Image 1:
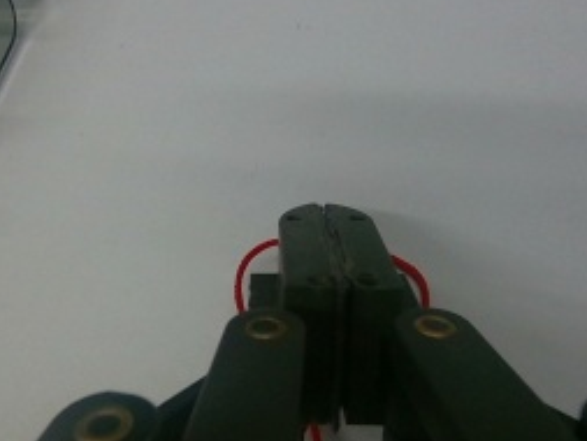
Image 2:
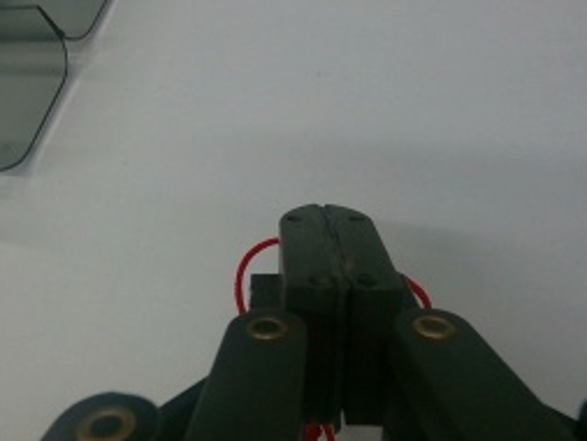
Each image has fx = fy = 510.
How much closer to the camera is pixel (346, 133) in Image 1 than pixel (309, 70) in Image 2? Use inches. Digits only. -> 1.6
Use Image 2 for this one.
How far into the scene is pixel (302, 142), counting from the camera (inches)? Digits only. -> 6.1
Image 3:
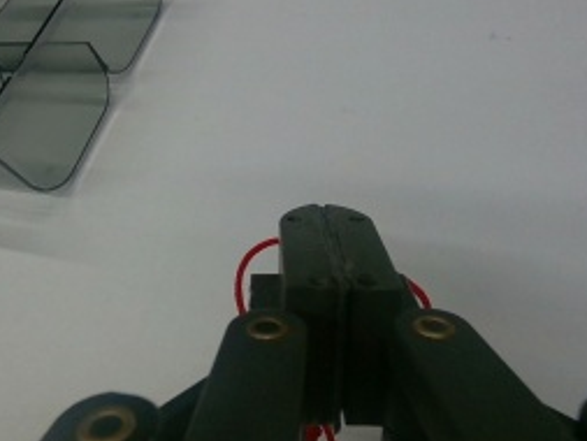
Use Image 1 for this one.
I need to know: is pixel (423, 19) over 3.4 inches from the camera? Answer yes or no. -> Yes.
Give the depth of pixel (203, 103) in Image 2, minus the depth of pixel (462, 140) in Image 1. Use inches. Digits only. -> 2.1
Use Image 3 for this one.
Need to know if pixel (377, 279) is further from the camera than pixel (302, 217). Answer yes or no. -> No.
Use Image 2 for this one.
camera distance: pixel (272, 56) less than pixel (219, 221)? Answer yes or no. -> No.
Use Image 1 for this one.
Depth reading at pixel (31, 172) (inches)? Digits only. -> 5.8
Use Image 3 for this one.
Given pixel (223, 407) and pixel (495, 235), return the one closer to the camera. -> pixel (223, 407)
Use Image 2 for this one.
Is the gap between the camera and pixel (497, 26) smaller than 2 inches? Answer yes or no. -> No.
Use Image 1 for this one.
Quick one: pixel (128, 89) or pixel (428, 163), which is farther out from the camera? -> pixel (128, 89)
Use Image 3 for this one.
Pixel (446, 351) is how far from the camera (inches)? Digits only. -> 2.6
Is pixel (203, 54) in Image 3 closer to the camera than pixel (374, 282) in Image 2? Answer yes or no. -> No.
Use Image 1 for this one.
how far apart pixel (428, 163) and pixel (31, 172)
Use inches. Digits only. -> 4.5
